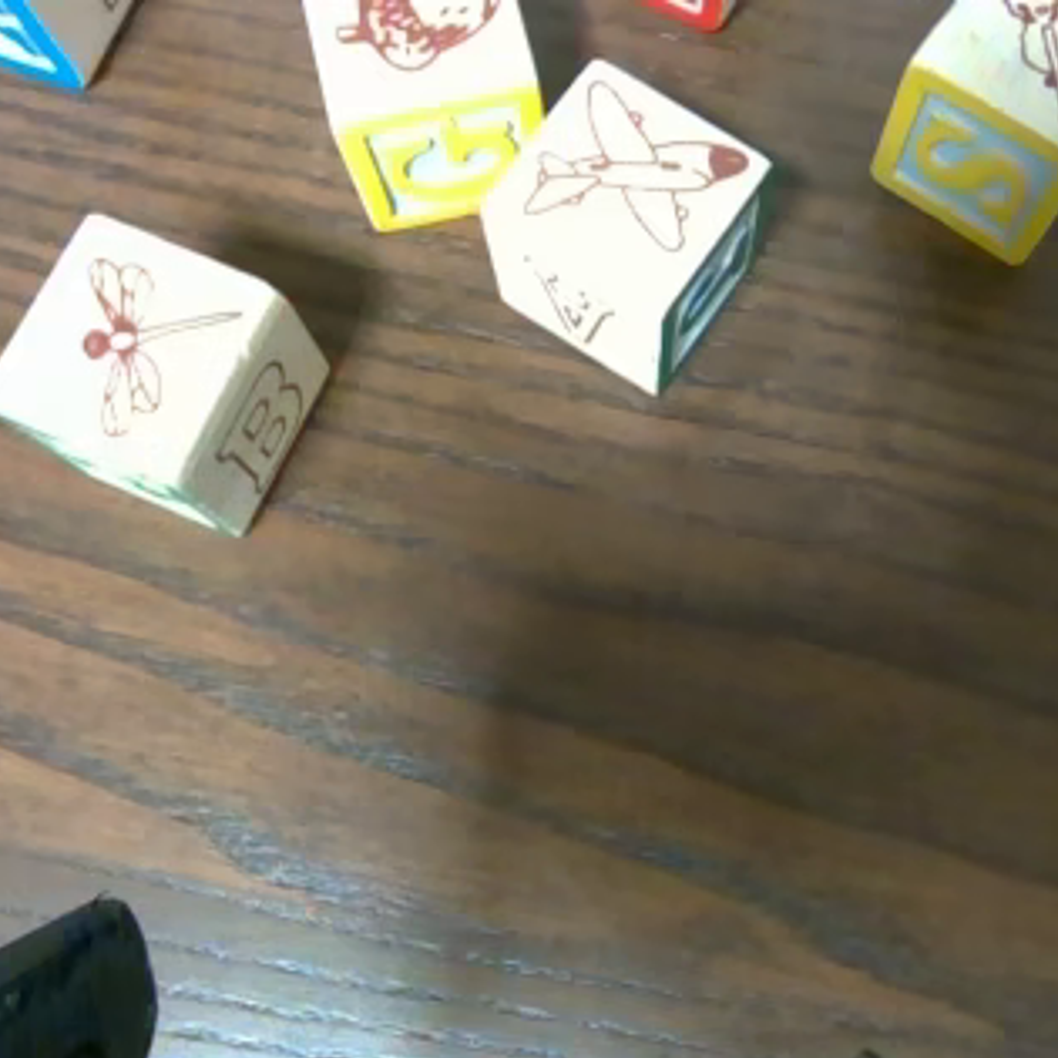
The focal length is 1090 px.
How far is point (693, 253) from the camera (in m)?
0.15
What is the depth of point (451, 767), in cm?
16.2
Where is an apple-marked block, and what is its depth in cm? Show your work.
Pixel: (424, 62)
Edge pixels: (331, 120), (535, 77)
Apparent span = sqrt((535 - 331)^2 + (120 - 77)^2) = 208 px
True span ≈ 2.9 cm
Distance = focal length * true span / apparent span = 1090 * 2.9 / 208 = 15.2 cm
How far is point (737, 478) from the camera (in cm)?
17.3
